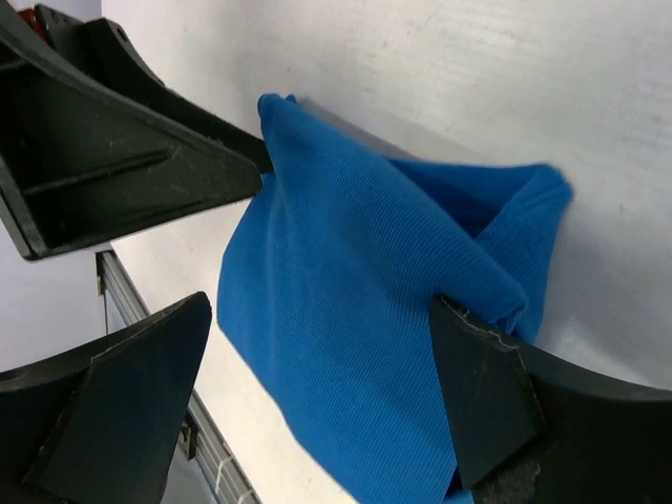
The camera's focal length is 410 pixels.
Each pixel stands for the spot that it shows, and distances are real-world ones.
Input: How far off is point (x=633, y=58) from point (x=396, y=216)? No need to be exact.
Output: about 9 centimetres
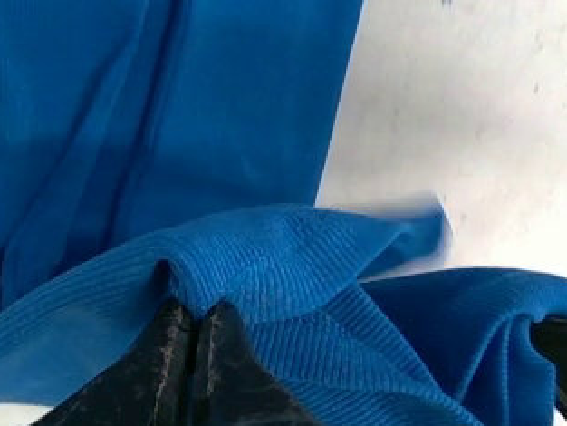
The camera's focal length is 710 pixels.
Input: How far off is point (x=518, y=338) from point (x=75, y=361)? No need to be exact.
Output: about 12 centimetres
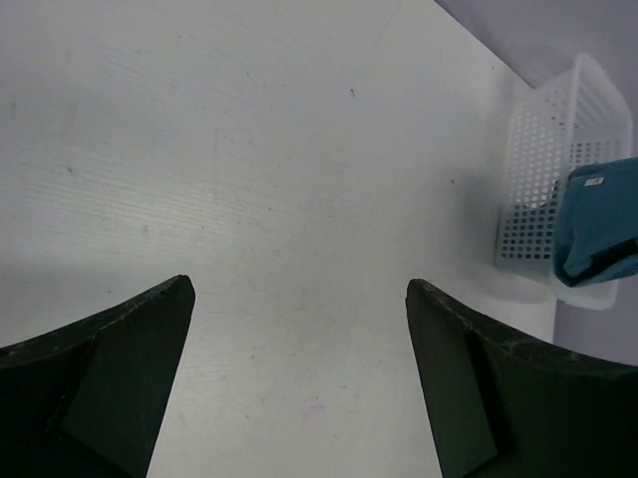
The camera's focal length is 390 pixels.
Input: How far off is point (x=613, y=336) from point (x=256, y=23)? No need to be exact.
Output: about 80 centimetres
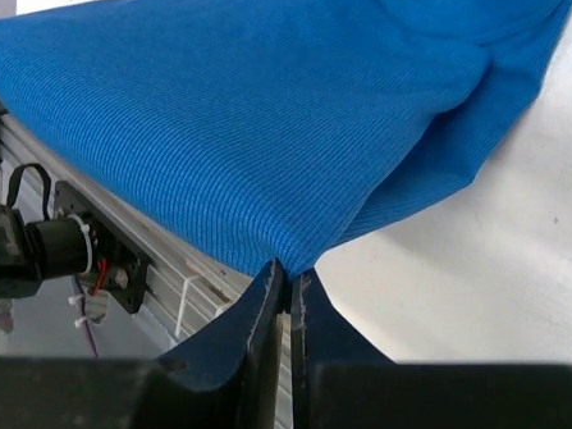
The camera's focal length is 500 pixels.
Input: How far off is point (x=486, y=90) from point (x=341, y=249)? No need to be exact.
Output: about 13 centimetres
